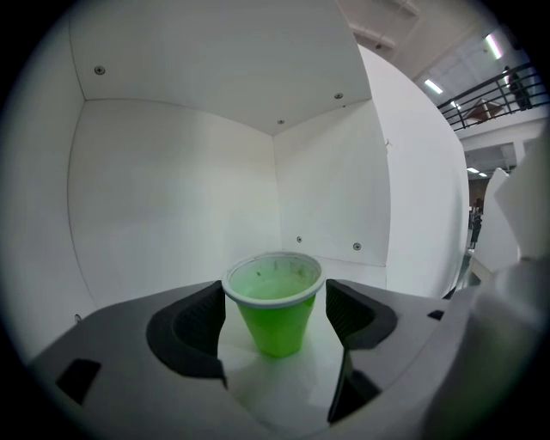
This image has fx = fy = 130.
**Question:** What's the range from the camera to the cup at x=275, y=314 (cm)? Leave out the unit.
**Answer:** 7.3

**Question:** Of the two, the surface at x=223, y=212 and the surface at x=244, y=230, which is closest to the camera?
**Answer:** surface at x=223, y=212

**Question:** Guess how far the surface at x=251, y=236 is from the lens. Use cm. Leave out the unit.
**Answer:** 27.1

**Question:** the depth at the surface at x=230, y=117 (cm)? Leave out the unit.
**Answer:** 20.9

